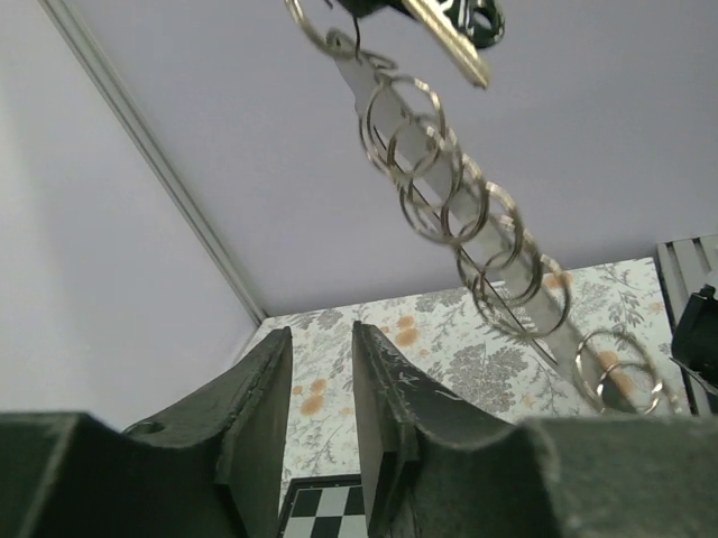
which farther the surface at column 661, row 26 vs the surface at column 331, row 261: The surface at column 331, row 261.
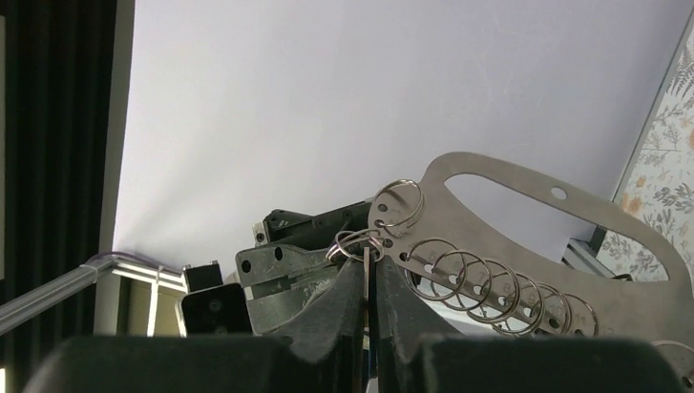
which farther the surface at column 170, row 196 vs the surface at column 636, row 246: The surface at column 170, row 196.
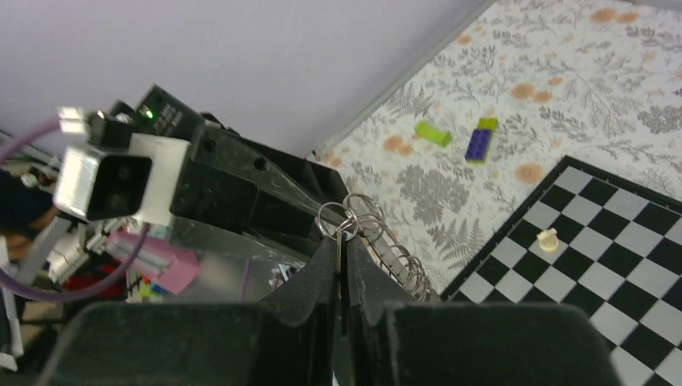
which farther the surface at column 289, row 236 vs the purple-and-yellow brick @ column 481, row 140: The purple-and-yellow brick @ column 481, row 140.
